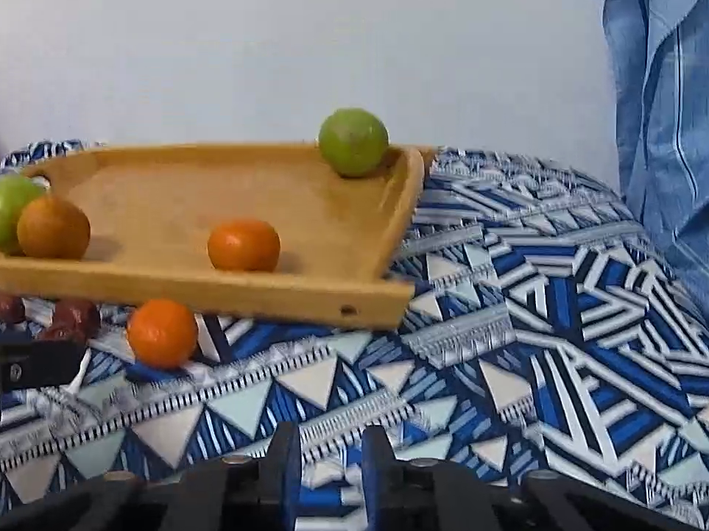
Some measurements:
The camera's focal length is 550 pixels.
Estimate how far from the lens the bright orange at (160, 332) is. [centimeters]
25.3 centimeters
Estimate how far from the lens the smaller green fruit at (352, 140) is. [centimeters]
42.6 centimeters
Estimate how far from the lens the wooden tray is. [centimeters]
43.1 centimeters
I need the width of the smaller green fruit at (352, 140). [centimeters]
5.8 centimeters
